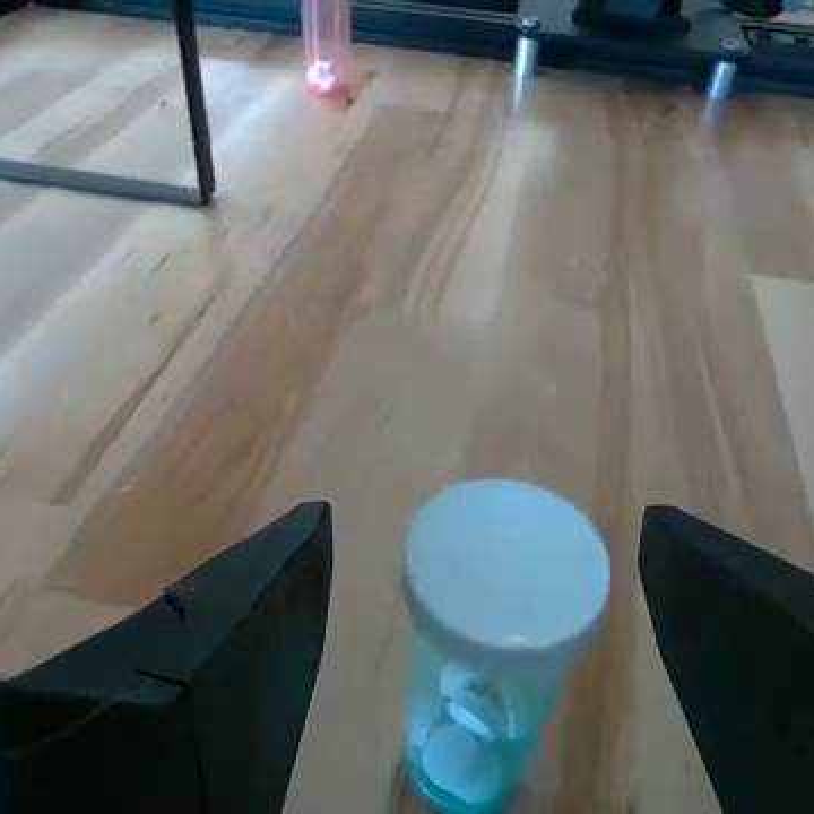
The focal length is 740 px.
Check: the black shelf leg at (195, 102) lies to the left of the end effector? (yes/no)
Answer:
Yes.
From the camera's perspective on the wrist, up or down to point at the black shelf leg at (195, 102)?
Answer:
Up.
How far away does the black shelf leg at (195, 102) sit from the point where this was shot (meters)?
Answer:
0.261 m.
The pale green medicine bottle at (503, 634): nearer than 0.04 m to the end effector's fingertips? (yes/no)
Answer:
Yes.
